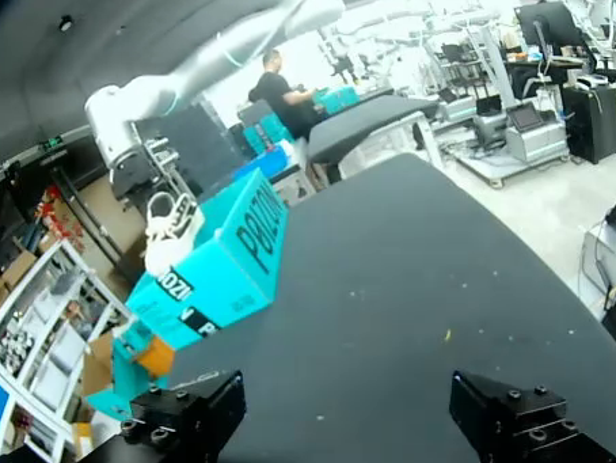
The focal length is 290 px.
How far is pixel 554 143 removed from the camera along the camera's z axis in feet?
4.532

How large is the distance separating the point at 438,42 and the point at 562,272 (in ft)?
11.530

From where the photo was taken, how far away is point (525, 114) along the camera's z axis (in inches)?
54.88

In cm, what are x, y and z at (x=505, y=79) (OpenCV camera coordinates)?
(136.6, -121.1, 152.9)

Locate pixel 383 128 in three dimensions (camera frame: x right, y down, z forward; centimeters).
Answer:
(34.1, -50.3, 128.0)

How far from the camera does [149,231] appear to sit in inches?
21.07

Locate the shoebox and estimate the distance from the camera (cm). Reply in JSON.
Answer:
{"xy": [223, 270], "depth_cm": 45.9}

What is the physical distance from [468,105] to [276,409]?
3.374m

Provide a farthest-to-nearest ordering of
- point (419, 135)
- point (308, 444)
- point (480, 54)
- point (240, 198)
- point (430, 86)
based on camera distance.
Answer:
point (430, 86)
point (480, 54)
point (419, 135)
point (240, 198)
point (308, 444)

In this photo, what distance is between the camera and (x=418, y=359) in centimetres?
26.2

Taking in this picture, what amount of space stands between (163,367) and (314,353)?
62.37 inches

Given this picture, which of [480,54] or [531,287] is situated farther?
[480,54]

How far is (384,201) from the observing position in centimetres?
58.6

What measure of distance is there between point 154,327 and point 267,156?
1195 mm

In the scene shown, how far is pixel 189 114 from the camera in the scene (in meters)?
1.615

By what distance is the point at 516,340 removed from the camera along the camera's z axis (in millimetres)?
211

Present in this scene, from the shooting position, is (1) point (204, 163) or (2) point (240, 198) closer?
(2) point (240, 198)

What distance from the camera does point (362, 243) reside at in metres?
0.500
